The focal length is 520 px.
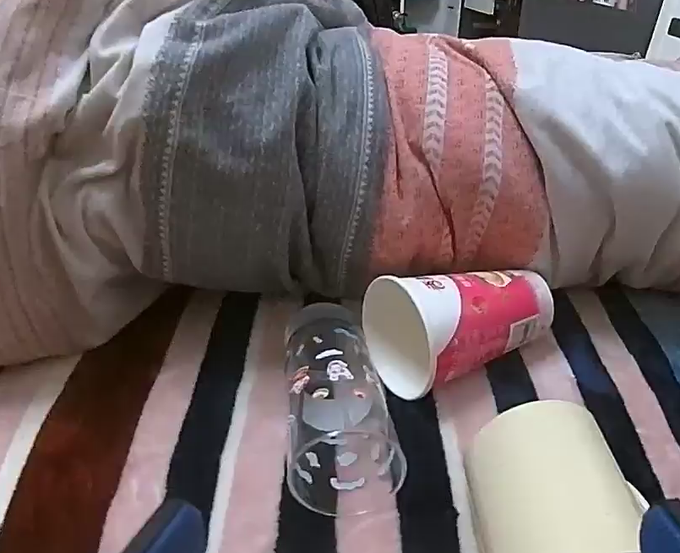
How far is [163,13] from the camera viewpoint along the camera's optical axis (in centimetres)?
31.8

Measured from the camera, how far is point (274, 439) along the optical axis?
1.008 ft

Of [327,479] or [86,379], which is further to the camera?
[86,379]

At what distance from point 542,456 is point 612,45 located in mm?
1444

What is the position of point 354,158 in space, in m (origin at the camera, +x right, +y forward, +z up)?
(0.008, 0.344, 0.080)

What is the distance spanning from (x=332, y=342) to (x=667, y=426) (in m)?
0.241

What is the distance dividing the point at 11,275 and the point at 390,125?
280mm

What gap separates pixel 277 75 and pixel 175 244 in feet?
0.426

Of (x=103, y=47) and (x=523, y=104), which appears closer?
(x=103, y=47)

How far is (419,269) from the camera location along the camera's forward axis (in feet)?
1.245

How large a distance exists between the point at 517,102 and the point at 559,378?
204 mm

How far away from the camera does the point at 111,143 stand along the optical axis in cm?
30.1

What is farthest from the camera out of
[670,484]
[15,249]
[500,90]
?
[500,90]

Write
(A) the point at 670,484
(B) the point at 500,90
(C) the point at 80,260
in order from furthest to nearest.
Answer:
(B) the point at 500,90 → (C) the point at 80,260 → (A) the point at 670,484

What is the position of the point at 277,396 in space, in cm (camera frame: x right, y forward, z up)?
(-4.3, 33.9, -7.9)

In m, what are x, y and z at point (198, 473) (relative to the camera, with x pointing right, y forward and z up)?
(-0.087, 0.284, -0.113)

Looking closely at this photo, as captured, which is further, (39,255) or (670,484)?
(39,255)

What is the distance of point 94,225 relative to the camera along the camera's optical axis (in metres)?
0.320

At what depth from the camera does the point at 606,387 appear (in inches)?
13.23

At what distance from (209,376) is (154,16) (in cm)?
25.9

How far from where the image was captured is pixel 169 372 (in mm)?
361

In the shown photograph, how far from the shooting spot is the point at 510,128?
0.349m

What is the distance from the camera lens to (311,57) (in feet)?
1.123
